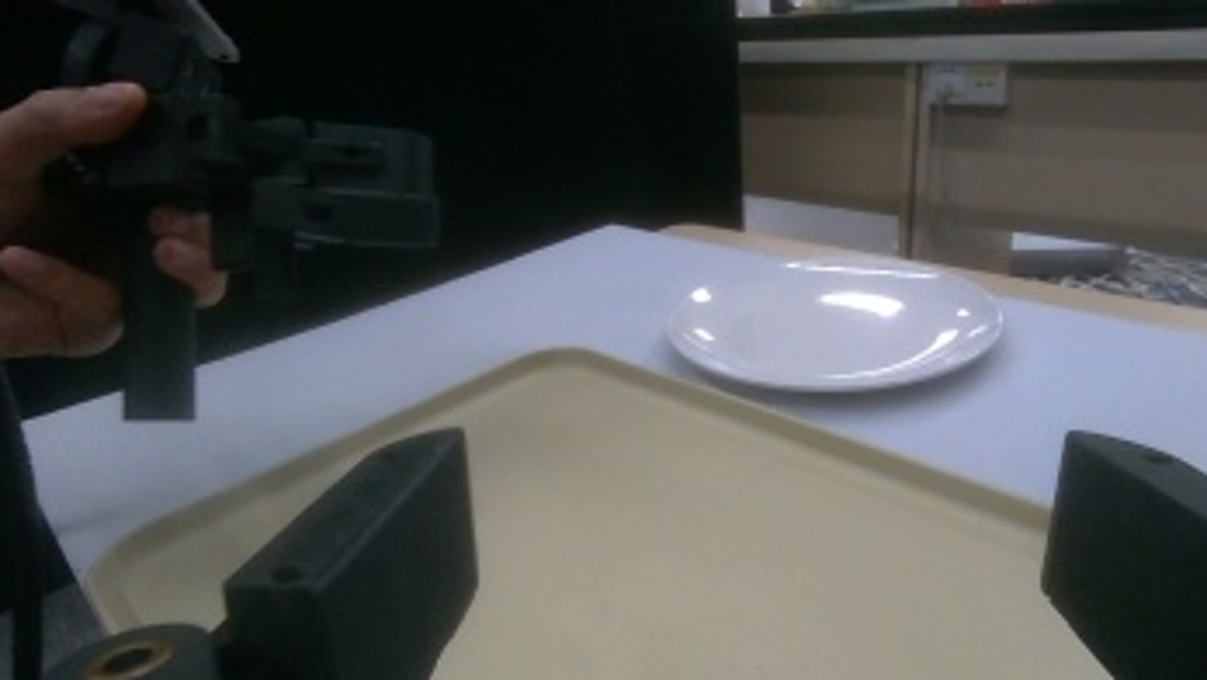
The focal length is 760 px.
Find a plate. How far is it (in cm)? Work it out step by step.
Location: (841, 320)
Opposite edges: (667, 327), (1000, 327)
Size in the image = 1000 - 667 = 333 px
Actual size ~ 20.1 cm
Depth = focal length * actual size / size in the image = 760 * 20.1 / 333 = 45.9 cm
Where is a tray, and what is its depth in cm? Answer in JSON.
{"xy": [719, 591], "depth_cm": 29.0}
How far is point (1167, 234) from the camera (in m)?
1.414
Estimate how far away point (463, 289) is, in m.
0.610
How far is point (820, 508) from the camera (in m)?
0.328
